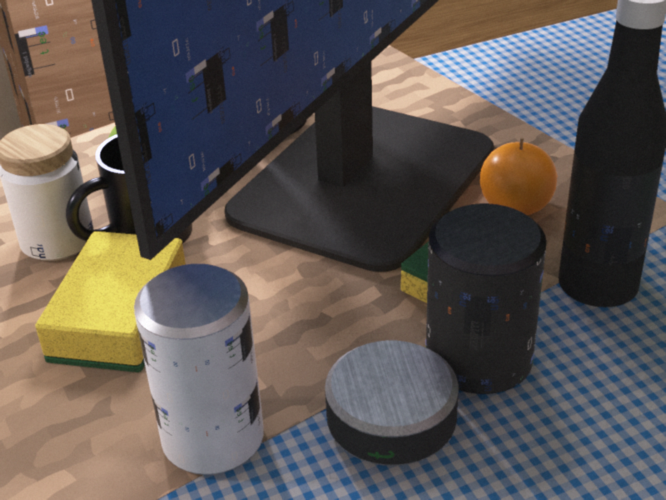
The jar at pixel (42, 190) is more remote from the camera than the point at (18, 444) by 4.3 in.
Given the bottle at pixel (617, 165) and the point at (496, 32), the farther one from the lens is the point at (496, 32).
The sponge at pixel (102, 304) lies at roughly 28.1 in from the camera.
Of the can at pixel (391, 402) and the point at (424, 264), the camera is farther from the point at (424, 264).
Measured point to point, the sponge at pixel (102, 304) and the bottle at pixel (617, 165) are 14.4 in apart.
From the viewpoint of this photo, the point at (91, 315) is 27.7 in away.
The depth of the point at (619, 58) is 25.4 in.
The range from the camera to the point at (588, 198) is 27.5 in.
